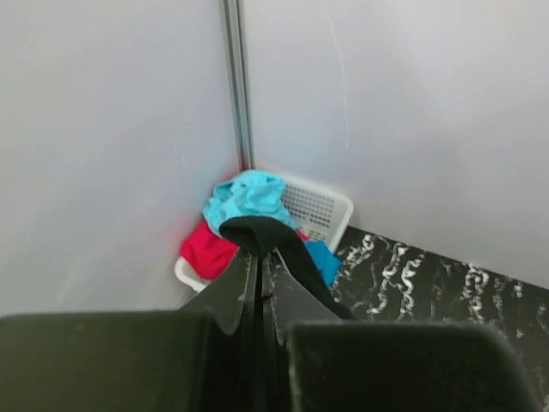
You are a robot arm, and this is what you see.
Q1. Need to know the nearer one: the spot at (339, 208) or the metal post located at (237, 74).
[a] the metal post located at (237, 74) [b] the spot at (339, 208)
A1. a

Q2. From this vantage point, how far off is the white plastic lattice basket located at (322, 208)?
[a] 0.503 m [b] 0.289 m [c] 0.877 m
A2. c

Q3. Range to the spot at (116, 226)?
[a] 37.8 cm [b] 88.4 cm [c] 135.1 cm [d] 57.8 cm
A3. d

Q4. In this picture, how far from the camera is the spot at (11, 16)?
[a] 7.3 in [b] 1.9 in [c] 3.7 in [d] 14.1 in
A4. d

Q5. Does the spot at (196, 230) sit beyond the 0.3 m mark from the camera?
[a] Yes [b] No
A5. a

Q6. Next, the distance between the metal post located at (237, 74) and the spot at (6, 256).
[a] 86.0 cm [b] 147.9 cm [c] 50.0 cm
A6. c

